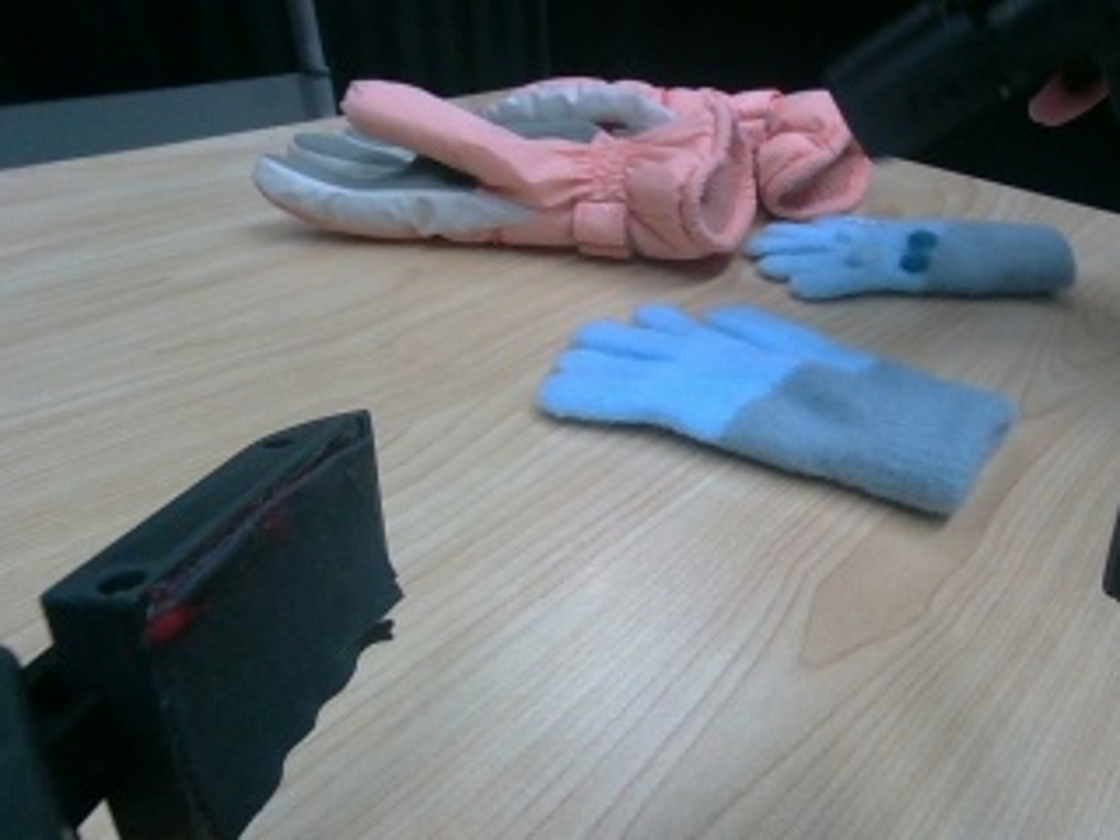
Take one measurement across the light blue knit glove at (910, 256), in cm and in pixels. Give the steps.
True size: about 13.0 cm
Edge pixels: (757, 260), (1069, 253)
Apparent size = sqrt((1069 - 757)^2 + (260 - 253)^2) = 312 px
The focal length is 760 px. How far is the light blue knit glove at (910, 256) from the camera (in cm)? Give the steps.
Distance from the camera = focal length * true size / apparent size = 760 * 13.0 / 312 = 31.7 cm
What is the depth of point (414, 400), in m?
0.23
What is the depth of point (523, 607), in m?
0.17
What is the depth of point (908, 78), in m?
0.21
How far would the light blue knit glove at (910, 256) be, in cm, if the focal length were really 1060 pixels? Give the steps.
Distance from the camera = focal length * true size / apparent size = 1060 * 13.0 / 312 = 44.2 cm
